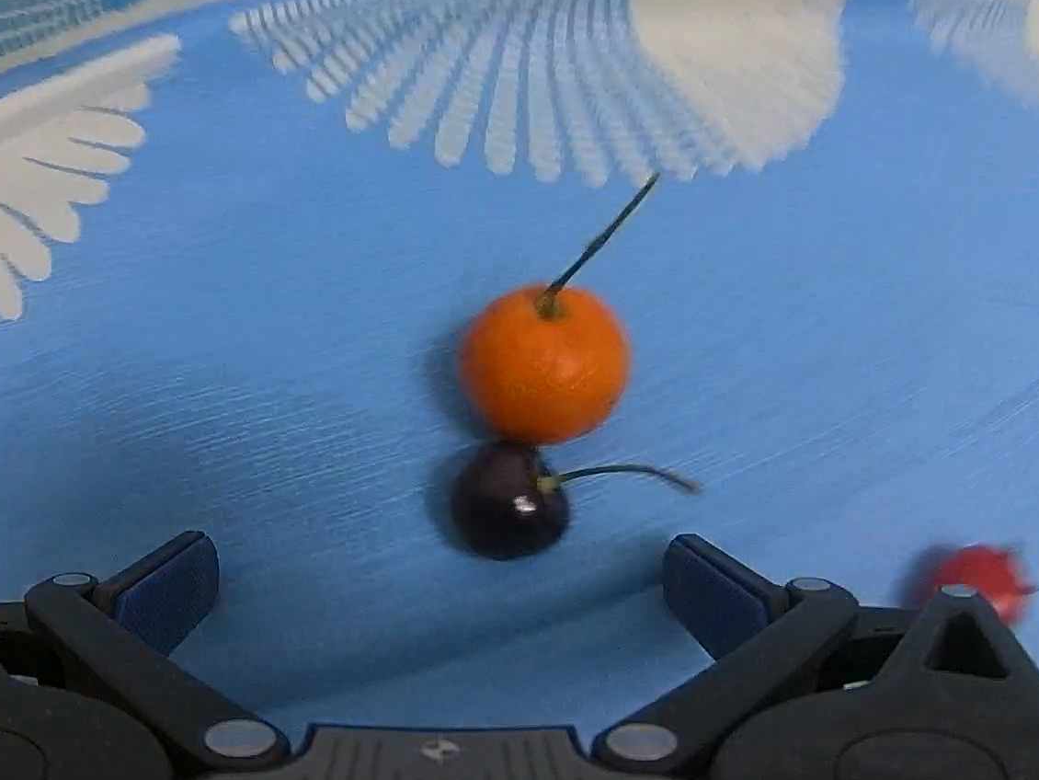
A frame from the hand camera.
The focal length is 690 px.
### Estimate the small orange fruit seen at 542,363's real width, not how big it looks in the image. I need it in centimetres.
It's about 3.7cm across.

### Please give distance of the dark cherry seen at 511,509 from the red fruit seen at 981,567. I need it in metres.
Just about 0.131m.

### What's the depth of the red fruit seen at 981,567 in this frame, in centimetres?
Looks like 13.6cm.

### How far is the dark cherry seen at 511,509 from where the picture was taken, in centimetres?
Maybe 14.4cm.

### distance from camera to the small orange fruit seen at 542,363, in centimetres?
14.5cm or so.

